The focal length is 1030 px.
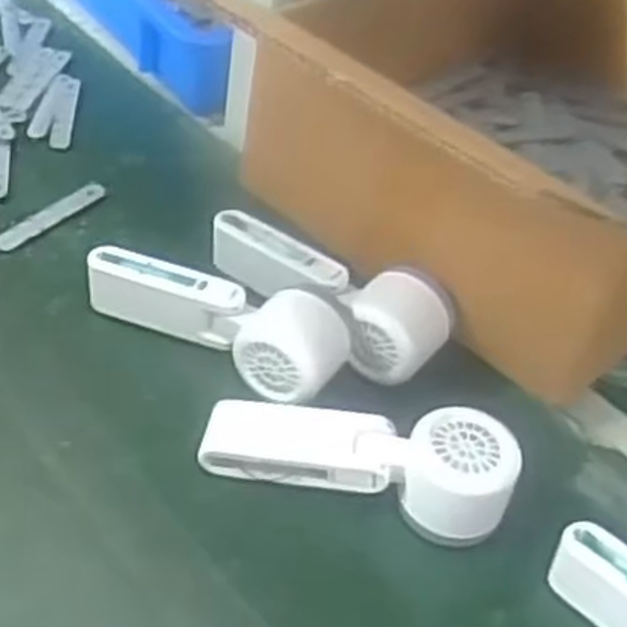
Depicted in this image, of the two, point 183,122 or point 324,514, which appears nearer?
point 324,514

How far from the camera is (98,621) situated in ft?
1.627

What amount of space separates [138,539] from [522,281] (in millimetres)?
254

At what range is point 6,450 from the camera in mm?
564

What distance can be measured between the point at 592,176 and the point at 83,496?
1.474ft

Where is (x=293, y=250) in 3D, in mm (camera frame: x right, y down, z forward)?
(-13, -40, 661)

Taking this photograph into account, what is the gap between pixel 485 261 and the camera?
60.2 cm

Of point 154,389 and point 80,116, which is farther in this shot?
point 80,116

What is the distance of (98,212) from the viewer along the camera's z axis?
725 mm

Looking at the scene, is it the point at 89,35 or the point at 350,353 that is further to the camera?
the point at 89,35

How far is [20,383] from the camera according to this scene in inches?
23.61

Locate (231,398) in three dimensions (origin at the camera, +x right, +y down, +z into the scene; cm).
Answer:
(-4.8, 4.9, 59.2)

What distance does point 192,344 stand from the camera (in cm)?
63.4

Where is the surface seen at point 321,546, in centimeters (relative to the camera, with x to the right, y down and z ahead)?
(0.4, 12.1, 53.6)

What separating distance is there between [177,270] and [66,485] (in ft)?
0.501

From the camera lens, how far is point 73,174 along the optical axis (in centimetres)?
75.3

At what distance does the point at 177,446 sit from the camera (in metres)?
0.577

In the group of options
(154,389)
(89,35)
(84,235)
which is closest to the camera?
(154,389)

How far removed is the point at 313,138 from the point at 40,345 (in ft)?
0.707

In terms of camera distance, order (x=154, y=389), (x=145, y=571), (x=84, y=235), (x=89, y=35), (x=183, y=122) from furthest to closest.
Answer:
(x=89, y=35) → (x=183, y=122) → (x=84, y=235) → (x=154, y=389) → (x=145, y=571)

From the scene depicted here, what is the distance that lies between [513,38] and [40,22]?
1.352ft

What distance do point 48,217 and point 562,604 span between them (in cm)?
42.0

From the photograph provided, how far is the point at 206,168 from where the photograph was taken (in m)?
0.760
